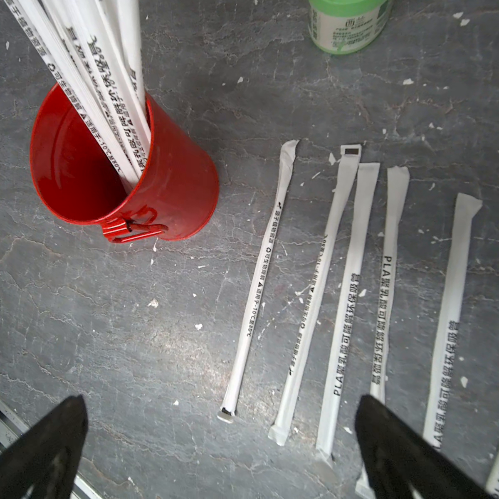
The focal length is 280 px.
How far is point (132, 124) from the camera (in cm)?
16.3
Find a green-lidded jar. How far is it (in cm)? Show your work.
Location: (346, 23)
Opposite edges: (309, 27), (383, 27)
Apparent size = 383 - 309 = 74 px
True size ≈ 5.5 cm
Distance from the camera = focal length * true size / apparent size = 280 * 5.5 / 74 = 20.8 cm
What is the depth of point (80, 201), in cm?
20.6
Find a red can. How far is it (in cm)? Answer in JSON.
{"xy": [169, 206], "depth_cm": 19.4}
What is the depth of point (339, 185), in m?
0.229
